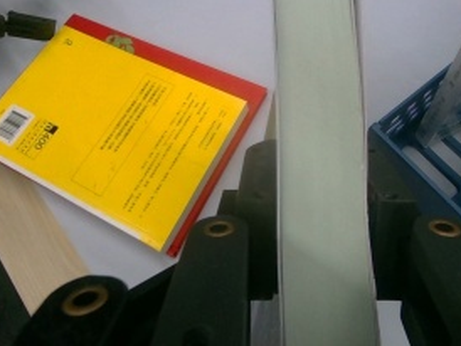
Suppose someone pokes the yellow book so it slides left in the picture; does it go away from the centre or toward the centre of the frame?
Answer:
away from the centre
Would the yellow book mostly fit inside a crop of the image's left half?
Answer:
yes
